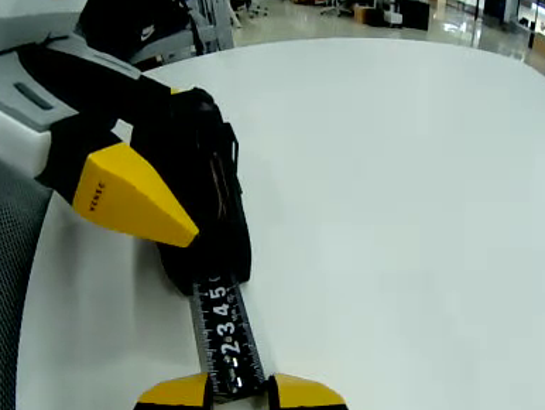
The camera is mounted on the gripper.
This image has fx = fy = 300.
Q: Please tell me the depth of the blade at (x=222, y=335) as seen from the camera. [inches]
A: 4.9 in.
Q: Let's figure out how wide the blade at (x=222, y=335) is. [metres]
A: 0.024 m.
